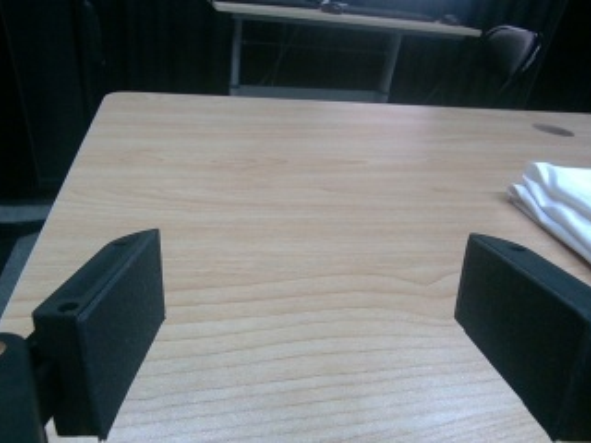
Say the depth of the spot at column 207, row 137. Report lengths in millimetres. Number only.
363

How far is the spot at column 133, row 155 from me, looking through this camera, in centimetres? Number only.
30.9

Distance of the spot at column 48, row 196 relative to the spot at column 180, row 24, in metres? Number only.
0.960

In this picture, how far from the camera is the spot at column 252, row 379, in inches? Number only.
6.0

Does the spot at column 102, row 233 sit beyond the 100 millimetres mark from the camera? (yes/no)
Yes.

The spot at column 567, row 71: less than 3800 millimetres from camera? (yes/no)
Yes.

